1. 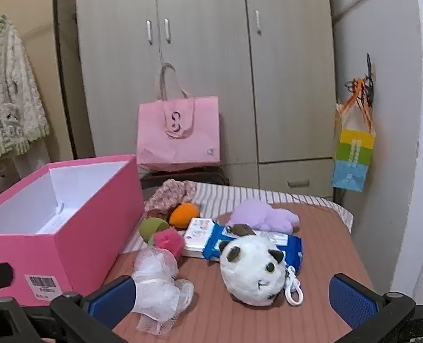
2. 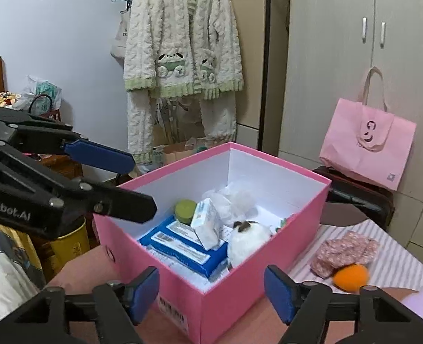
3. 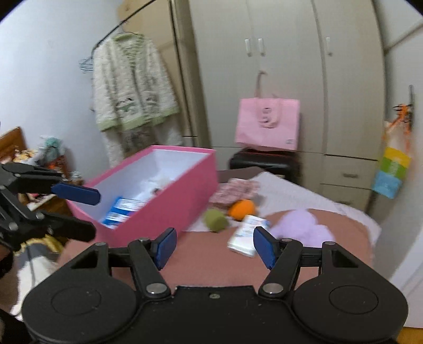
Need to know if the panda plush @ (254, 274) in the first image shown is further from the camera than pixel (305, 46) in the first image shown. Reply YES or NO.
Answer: NO
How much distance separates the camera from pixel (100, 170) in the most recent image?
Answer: 156.8 centimeters
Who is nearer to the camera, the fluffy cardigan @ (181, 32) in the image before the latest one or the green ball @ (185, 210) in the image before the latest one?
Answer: The green ball
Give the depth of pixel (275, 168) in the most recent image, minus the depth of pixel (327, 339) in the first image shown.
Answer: 65.5 centimeters
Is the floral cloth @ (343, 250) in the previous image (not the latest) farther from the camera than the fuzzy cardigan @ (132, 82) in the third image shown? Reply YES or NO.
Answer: NO
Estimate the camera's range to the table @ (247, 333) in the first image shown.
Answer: 26.7 centimeters
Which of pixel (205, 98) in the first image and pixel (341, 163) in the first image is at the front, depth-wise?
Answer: Pixel (341, 163) in the first image
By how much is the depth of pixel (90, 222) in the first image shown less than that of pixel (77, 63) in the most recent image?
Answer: 72.1 centimeters
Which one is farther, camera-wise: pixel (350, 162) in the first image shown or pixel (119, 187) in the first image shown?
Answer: Pixel (350, 162) in the first image shown
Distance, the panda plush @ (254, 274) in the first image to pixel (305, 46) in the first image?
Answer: 108.1 centimeters
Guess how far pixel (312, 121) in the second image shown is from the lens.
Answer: 107.3 centimeters
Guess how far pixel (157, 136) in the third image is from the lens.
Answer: 139.0 centimeters
